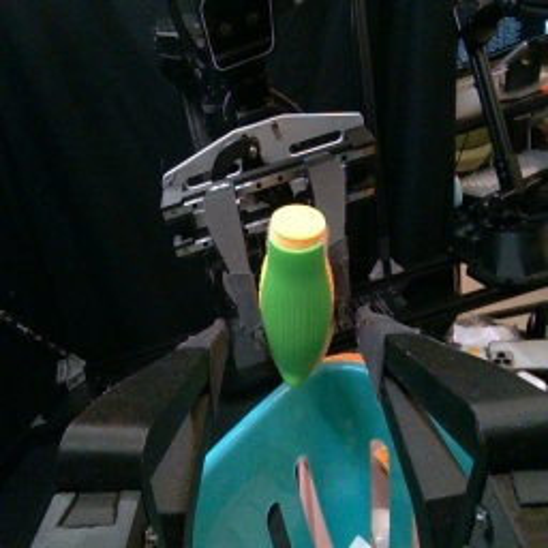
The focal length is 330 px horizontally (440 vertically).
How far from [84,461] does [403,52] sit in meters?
0.820

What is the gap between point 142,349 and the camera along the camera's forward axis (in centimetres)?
82.1

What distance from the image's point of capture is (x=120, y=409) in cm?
8.3

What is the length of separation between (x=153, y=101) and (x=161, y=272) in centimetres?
29.5

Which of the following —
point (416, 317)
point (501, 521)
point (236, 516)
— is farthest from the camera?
point (416, 317)

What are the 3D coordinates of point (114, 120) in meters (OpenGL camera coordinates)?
(-0.345, 0.262, -0.742)

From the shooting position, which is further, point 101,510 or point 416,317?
point 416,317

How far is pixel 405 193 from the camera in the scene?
0.760 m

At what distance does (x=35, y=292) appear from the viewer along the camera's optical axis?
766 mm

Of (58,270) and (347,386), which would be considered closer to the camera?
(347,386)

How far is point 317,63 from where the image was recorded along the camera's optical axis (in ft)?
2.466

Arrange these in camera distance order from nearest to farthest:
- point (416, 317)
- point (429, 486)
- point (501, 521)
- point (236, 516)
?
1. point (501, 521)
2. point (429, 486)
3. point (236, 516)
4. point (416, 317)

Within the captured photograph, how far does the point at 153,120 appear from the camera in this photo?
0.745 meters

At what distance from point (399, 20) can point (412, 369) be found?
78.3cm

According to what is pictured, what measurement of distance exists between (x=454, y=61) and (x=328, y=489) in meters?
0.743

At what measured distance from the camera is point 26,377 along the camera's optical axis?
697mm

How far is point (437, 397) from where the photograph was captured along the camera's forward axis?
0.275ft

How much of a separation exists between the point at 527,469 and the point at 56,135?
2.948 feet

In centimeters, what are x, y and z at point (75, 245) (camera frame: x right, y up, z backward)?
(-46.1, 5.7, -79.2)

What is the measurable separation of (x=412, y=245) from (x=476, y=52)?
0.311 m

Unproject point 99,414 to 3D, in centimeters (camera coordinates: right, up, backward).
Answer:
(-4.2, -2.6, -8.2)

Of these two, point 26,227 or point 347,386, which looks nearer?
point 347,386

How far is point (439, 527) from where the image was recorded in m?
0.097
